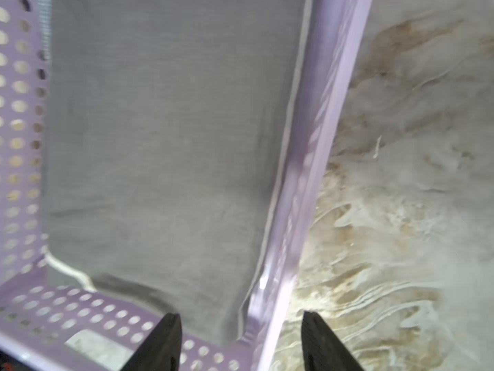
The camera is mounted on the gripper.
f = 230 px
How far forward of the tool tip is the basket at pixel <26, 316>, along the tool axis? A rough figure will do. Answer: Approximately 65 mm.
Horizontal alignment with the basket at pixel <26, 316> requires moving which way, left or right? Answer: Left.
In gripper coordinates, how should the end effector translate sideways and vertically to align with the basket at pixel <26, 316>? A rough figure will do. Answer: Left 181 mm, then down 83 mm.
